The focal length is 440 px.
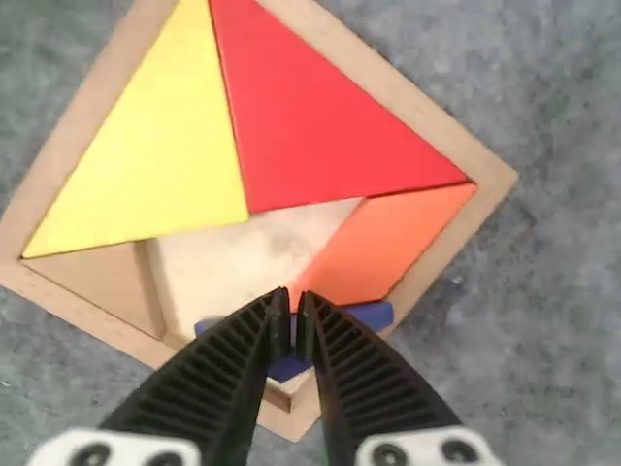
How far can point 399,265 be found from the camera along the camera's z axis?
0.473 ft

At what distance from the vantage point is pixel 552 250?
6.17 inches

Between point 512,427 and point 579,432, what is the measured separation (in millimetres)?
30

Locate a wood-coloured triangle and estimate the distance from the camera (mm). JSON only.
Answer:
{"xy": [102, 277], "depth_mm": 135}

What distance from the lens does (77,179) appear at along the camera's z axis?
0.126 metres

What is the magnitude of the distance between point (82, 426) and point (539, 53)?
0.658 ft

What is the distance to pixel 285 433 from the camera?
15.8 cm

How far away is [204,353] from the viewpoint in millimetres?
98

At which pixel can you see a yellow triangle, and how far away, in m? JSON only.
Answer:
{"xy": [156, 165], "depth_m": 0.127}

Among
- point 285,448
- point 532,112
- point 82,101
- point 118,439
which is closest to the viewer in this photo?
point 118,439

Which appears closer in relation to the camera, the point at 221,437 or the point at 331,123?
the point at 221,437

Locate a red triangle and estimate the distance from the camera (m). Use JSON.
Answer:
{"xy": [320, 116], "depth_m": 0.128}

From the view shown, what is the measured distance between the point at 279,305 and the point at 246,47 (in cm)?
7.1

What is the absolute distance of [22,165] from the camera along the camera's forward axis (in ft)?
0.431

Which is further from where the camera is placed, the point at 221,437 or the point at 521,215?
the point at 521,215

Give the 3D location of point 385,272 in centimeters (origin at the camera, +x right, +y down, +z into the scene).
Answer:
(2.2, 1.3, 14.5)

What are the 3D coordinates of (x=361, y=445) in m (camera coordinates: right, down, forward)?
(0.007, 0.037, 0.076)

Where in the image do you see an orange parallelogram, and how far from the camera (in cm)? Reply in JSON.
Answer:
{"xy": [378, 244], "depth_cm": 14.2}

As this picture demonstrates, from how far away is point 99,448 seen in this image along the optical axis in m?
0.070

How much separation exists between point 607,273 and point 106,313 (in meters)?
0.175

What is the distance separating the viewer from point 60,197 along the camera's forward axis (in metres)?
0.127
